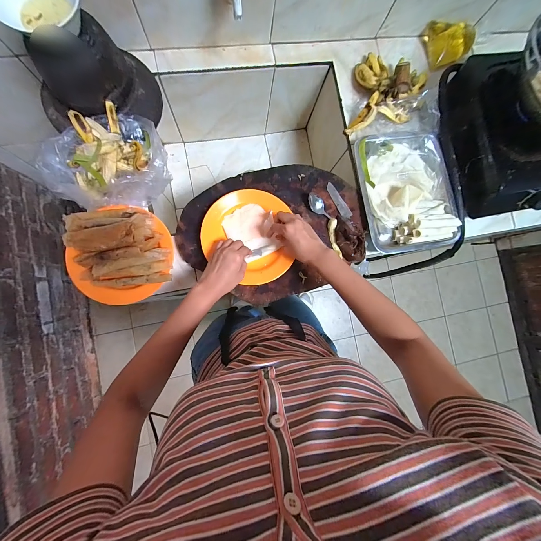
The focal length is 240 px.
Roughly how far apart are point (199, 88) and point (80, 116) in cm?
29.9

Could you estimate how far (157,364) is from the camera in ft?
1.22

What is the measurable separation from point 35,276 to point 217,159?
0.84 m

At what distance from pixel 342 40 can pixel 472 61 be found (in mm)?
325

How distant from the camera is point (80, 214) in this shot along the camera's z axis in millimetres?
502

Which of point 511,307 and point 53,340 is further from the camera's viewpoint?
point 511,307

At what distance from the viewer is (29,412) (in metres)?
0.81

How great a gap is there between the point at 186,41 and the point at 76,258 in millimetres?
570

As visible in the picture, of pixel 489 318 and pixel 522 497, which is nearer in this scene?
pixel 522 497

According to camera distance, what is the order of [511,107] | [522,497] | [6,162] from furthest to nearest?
[6,162] > [511,107] > [522,497]

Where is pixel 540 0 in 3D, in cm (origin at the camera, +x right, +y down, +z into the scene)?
(71.2, -71.0, 63.8)

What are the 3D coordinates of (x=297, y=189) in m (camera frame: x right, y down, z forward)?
(0.067, -0.198, 0.594)

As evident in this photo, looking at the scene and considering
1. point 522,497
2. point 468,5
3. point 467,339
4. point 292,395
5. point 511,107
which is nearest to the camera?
point 522,497

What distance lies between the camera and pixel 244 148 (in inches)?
35.11

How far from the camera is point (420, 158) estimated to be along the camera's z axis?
2.049 ft

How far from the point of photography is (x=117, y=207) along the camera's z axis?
20.49 inches

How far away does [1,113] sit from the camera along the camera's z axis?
705 millimetres

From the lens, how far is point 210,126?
797 millimetres

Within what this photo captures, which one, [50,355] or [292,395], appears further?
[50,355]

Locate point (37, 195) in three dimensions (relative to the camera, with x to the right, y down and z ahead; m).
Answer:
(-0.981, -0.318, 1.019)

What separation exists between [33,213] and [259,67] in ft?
3.46

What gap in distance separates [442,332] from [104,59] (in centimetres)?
189.1

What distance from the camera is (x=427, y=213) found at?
1.971 ft
